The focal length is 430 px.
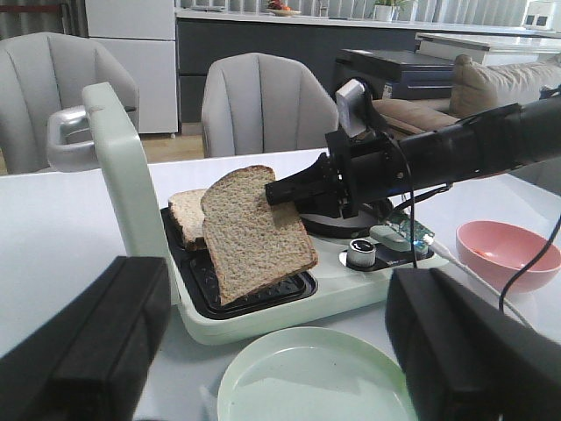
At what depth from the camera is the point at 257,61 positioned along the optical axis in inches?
58.47

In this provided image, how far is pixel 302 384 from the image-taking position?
0.419 metres

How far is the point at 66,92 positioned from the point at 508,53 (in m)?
2.099

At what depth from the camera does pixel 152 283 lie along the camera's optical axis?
0.091 m

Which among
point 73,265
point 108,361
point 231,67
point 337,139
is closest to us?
point 108,361

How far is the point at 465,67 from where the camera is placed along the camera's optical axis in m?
1.835

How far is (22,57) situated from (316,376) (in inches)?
60.25

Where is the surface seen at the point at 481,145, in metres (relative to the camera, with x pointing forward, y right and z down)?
(0.398, 0.184, -0.042)

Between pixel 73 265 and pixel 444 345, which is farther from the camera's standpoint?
pixel 73 265

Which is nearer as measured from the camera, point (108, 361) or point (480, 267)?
point (108, 361)

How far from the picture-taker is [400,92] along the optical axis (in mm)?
2136

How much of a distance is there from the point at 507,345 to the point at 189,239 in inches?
18.28

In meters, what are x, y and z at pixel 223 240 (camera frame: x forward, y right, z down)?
(0.439, -0.059, 0.051)

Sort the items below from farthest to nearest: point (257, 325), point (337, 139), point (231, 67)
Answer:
point (231, 67) → point (257, 325) → point (337, 139)

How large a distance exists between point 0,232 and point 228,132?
84.7 centimetres

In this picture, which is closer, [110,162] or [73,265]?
[110,162]

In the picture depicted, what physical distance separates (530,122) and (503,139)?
0.025 m

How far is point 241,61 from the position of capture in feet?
4.756

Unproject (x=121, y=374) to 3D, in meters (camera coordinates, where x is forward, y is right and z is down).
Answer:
(0.072, -0.027, 0.031)

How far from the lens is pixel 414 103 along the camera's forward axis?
1927mm

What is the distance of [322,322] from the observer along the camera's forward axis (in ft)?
1.656

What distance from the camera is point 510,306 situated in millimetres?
523

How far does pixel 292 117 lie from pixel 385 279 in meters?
1.071
